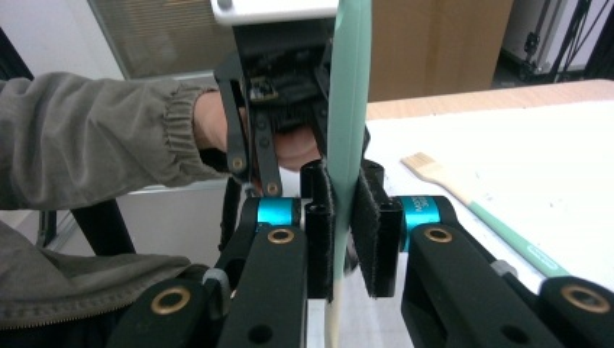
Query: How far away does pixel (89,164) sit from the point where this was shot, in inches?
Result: It's roughly 10.8 inches from the lens.
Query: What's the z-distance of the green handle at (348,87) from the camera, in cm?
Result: Roughly 7.5 centimeters.
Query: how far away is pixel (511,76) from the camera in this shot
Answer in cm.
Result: Roughly 194.9 centimeters.
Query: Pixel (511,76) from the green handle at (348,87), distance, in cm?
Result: That's roughly 233.7 centimeters.
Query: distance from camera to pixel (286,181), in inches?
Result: Pixel (286,181) sits about 14.9 inches away.
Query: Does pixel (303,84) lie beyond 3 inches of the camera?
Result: yes
